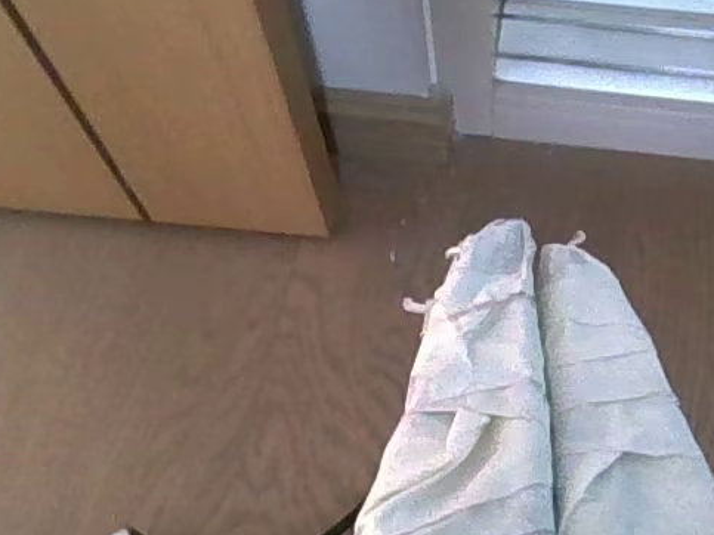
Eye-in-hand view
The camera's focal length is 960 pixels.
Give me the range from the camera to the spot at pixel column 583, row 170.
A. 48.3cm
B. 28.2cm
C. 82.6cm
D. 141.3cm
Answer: C
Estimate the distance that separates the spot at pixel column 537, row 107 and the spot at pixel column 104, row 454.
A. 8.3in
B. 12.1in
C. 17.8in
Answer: C
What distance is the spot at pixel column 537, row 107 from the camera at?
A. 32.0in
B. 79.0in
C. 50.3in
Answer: A
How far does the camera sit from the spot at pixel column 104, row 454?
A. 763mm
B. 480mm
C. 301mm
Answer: A
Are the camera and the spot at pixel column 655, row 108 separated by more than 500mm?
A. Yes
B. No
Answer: A
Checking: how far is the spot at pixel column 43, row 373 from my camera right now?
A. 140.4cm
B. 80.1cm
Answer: B
